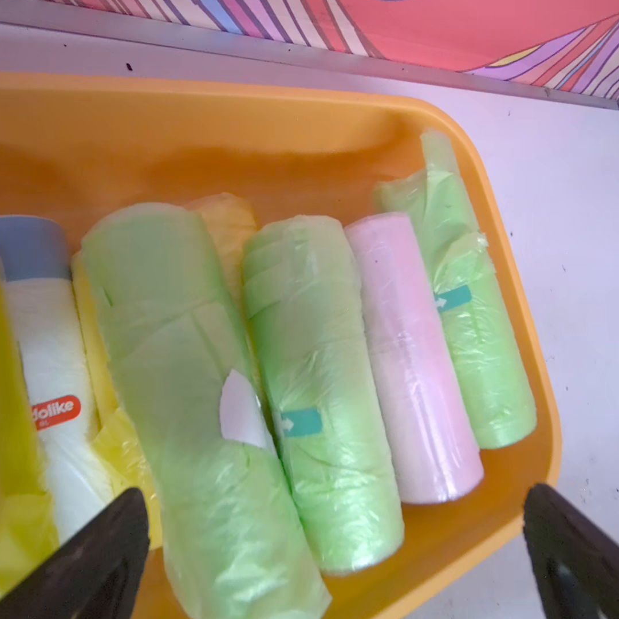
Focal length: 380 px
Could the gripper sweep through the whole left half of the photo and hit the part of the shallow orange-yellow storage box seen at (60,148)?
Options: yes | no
yes
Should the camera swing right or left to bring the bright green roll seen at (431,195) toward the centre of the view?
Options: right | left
right
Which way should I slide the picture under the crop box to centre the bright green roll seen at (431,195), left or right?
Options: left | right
left
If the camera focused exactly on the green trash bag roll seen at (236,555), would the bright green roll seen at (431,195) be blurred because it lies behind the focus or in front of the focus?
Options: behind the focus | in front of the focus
behind the focus
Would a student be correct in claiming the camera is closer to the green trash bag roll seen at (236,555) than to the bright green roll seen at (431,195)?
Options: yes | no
yes
